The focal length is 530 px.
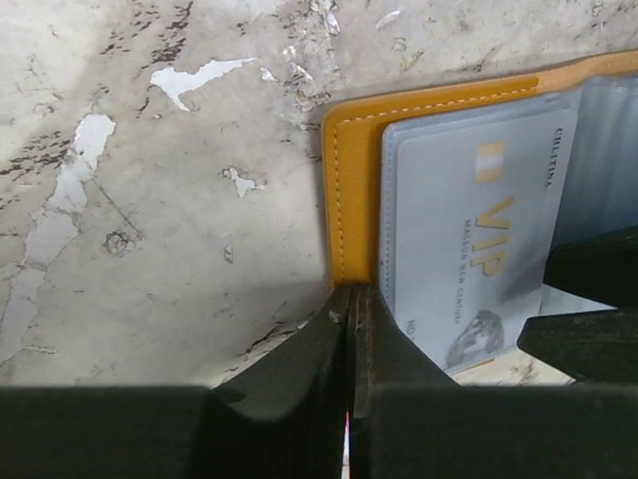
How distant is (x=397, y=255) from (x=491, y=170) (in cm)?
3.4

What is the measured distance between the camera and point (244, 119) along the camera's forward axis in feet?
0.391

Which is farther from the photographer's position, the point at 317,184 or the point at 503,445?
the point at 317,184

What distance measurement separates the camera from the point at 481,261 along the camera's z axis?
0.153m

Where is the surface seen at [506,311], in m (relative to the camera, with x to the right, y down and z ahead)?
(0.061, 0.024, 0.168)

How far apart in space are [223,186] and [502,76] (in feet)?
0.254

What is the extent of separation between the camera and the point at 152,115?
0.370ft

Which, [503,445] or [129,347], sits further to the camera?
[129,347]

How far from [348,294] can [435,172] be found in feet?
0.126

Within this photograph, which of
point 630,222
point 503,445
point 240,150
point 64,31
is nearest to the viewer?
point 503,445

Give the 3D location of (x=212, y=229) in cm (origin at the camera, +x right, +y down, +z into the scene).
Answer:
(-2.5, -0.2, 13.0)

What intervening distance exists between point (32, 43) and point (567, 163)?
13.1 cm

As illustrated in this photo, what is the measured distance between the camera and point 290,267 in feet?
0.470

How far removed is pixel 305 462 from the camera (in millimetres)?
59

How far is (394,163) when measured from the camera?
0.425 feet

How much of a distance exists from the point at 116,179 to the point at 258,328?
5.6 centimetres

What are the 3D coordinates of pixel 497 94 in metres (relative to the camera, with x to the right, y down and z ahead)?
(0.046, -0.037, 0.132)

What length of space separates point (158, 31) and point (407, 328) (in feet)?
0.337

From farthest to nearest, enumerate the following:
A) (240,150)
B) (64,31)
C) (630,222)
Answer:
1. (630,222)
2. (240,150)
3. (64,31)

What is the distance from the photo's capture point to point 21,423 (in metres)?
0.035

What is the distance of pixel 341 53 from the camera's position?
11.9 cm

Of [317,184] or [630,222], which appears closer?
[317,184]

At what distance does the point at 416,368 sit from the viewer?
0.085 meters
